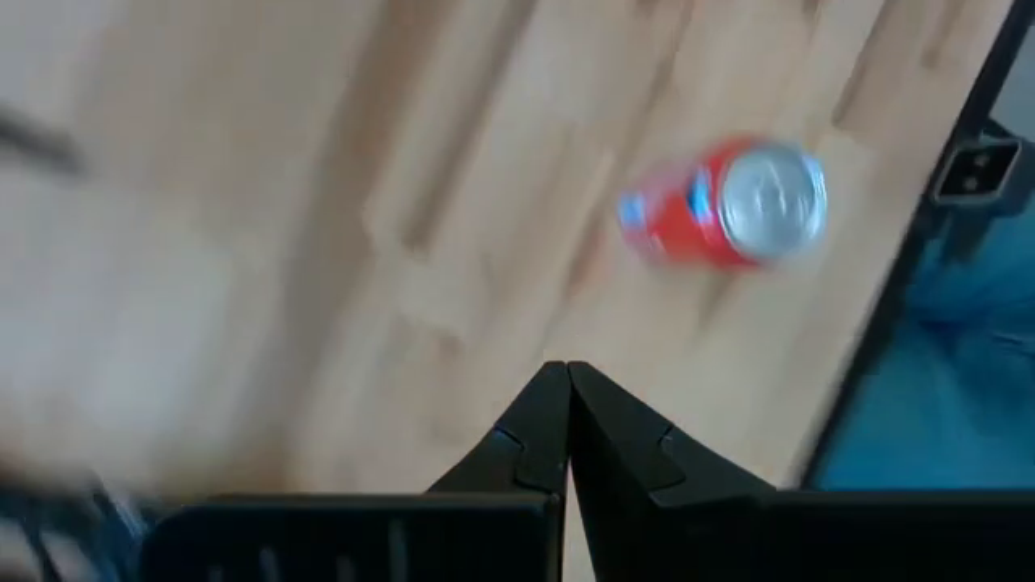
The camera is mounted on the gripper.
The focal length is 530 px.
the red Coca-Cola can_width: 5.9 cm
